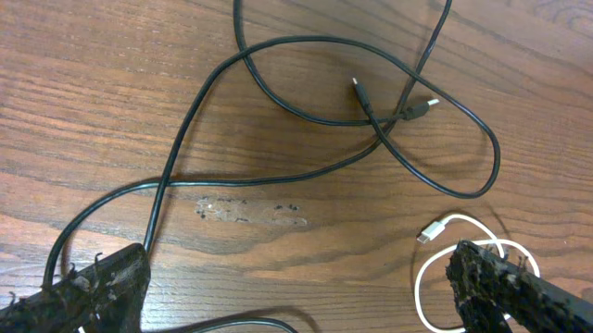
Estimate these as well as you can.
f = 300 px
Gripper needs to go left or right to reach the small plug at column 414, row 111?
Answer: right
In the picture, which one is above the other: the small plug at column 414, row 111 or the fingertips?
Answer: the small plug at column 414, row 111
